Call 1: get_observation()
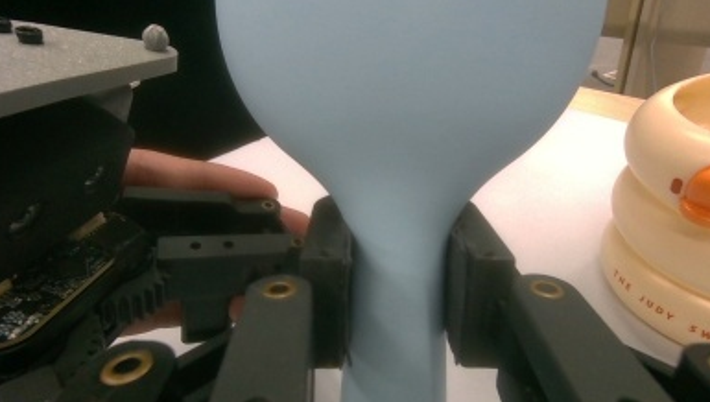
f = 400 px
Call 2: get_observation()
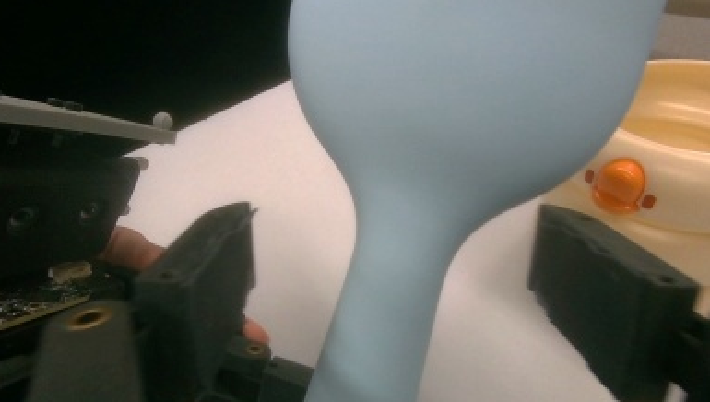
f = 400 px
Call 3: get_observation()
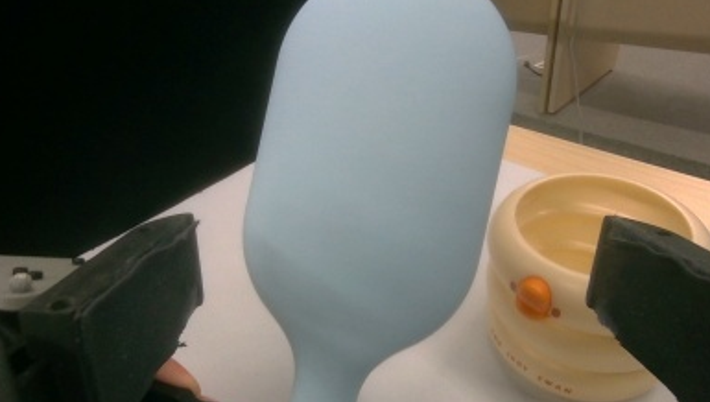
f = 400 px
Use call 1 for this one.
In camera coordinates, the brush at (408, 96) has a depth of 7.1cm.
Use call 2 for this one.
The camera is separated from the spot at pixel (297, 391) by 10.6cm.
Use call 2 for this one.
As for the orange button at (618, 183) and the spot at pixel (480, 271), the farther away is the spot at pixel (480, 271).
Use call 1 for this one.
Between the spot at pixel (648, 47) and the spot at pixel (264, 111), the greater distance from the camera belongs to the spot at pixel (648, 47).
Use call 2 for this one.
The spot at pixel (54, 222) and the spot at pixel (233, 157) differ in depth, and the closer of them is the spot at pixel (54, 222).
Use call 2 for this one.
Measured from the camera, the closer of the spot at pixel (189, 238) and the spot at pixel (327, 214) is the spot at pixel (189, 238).
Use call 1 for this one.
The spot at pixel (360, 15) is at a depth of 6.6cm.
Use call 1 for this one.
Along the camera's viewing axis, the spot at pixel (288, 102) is 7.6cm out.
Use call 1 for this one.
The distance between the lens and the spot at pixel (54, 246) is 10.9cm.
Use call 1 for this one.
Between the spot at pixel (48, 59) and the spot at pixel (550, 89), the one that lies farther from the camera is the spot at pixel (48, 59).
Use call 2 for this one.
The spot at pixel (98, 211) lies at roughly 12.6cm from the camera.
